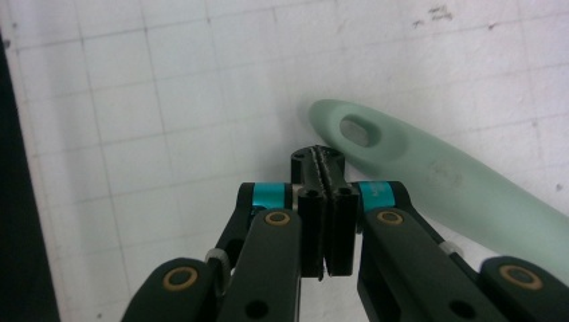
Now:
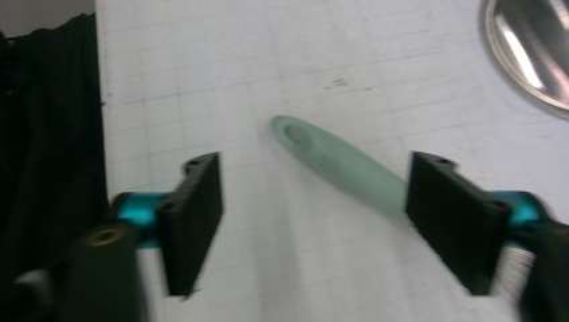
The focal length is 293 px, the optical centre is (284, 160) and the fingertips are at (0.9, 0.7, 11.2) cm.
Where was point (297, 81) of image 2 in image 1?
[363, 7]
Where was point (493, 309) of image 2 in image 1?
out of view
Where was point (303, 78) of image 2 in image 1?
[376, 2]
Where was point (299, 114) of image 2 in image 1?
[365, 74]
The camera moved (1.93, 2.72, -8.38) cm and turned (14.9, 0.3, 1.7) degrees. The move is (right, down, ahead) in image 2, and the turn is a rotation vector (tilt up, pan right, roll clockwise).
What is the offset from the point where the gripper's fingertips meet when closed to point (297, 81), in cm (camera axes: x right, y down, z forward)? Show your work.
Match in image 1: (363, 7)
Lens distortion: small
Corrected for the turn = (363, 7) rotated by (-14.9, -0.3, -1.7) degrees = (351, 92)
Shift in x = 351 - 297 = 54 px
Pixels from centre = 351 - 284 = 67 px
Depth = (focal length × move right - pixels from centre × move ahead) / shift = (293 × 1.93 - 67 × (-8.38)) / 54 = (565.49 - (-561.46)) / 54 = 1126.95 / 54 = 20.9 cm
Right of the camera = (x - centre x) × depth / focal length = (297 - 284) × 20.9 / 293 = 0.9 cm
Down from the camera = (y - centre y) × depth / focal length = (81 - 160) × 20.9 / 293 = -5.6 cm
From the fingertips = (right, down, depth) - fingertips = (0.9, -5.6, 20.9) - (0.9, 0.7, 11.2) = (0.0, -6.3, 9.7) cm
Between the fingers? no
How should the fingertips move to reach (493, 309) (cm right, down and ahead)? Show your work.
Match in image 1: out of view, so can't triangulate
Depth ≈ 17.4 cm
Right of the camera ≈ 12.6 cm
Down from the camera ≈ 8.9 cm
From the fingertips = (right, down, depth) - fingertips = (12.6, 8.9, 17.4) - (0.9, 0.7, 11.2) = (11.7, 8.2, 6.2) cm
Between the fingers? no
